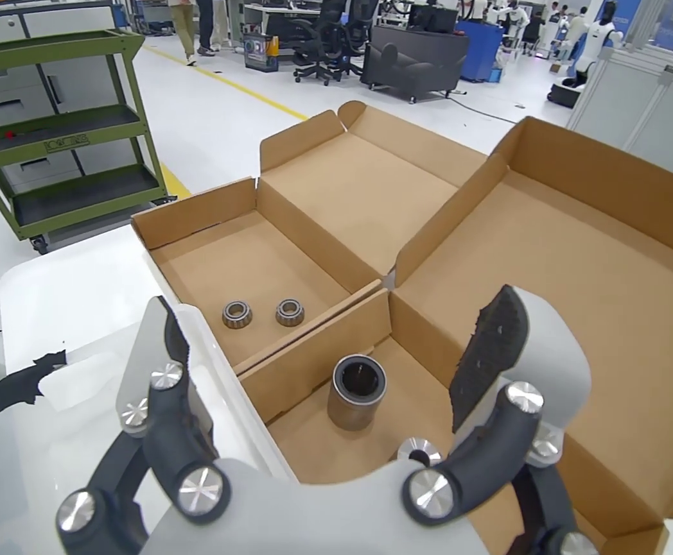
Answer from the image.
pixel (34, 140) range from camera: 44in.
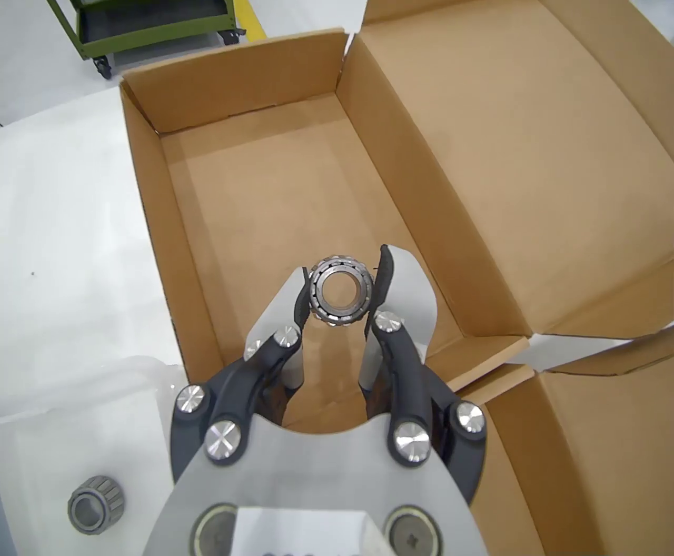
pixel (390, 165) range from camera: 10in.
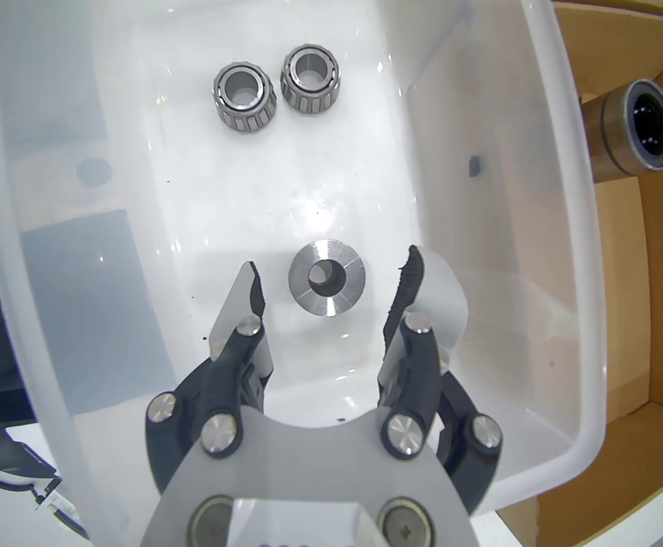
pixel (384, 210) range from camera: 7in.
